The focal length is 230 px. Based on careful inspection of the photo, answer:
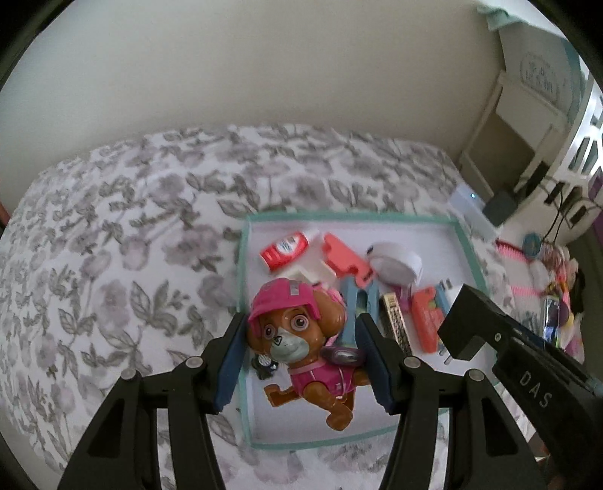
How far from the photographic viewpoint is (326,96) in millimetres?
390

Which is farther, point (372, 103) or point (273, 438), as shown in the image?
point (372, 103)

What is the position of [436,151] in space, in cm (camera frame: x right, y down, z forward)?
(31.3, -24.8, 42.4)

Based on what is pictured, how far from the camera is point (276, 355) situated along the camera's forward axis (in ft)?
0.295

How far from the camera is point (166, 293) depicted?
0.730 ft

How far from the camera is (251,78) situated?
35.0 cm

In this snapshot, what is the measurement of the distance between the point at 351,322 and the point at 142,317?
219 mm

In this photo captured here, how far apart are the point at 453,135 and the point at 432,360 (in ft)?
1.780

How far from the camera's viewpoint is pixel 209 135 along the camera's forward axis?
0.375m

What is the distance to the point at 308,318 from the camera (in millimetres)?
94

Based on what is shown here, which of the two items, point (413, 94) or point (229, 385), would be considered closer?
point (229, 385)

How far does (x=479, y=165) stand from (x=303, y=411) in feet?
2.080

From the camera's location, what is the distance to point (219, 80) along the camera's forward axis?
34.3 cm

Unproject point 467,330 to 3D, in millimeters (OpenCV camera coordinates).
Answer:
(119, 51, 128)

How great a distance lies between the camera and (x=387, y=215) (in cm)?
26.4

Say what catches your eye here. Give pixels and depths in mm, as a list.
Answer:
- tray [464,243]: 263 mm

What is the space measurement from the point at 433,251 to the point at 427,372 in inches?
9.96

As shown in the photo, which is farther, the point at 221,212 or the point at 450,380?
the point at 221,212
